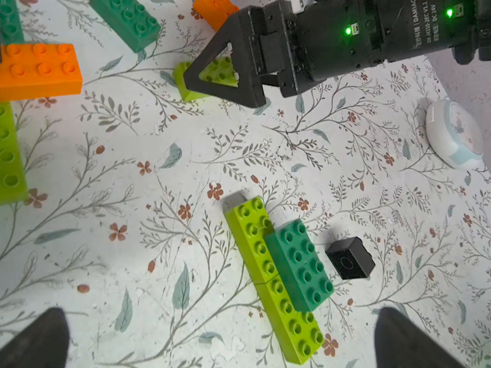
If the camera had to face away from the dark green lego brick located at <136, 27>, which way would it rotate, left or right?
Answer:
right
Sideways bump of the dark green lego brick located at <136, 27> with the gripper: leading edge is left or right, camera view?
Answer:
left
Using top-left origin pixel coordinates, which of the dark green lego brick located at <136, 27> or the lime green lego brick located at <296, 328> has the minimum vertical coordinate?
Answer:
the dark green lego brick
